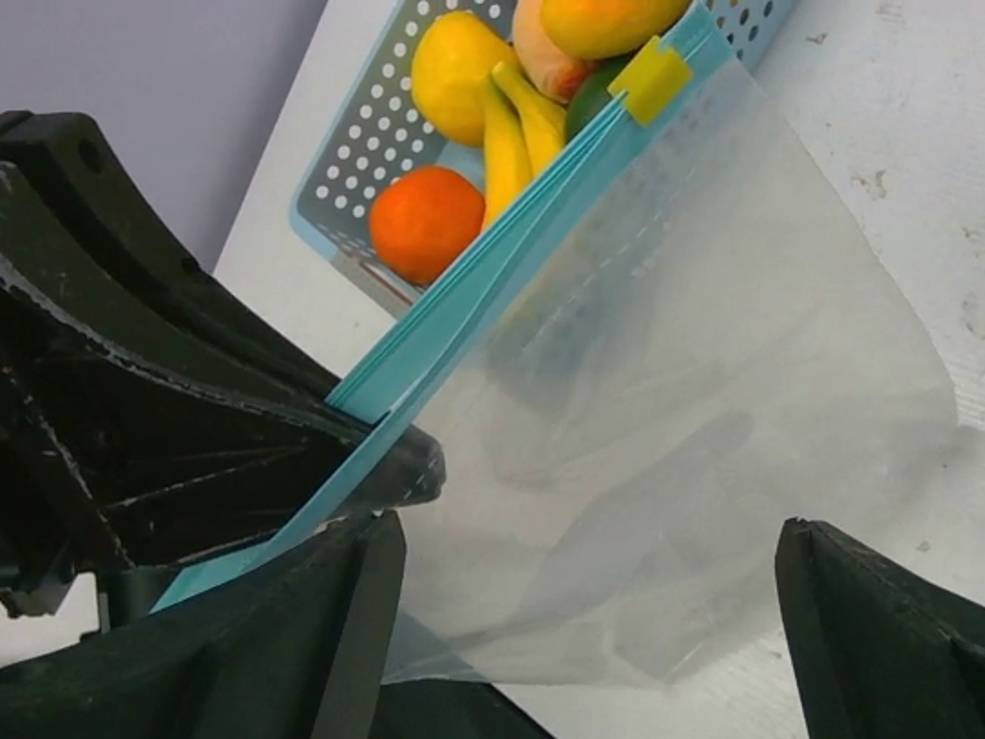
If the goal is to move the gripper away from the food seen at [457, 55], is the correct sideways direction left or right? right
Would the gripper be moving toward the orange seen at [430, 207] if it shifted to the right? no
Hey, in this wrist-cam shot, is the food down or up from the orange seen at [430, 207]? up
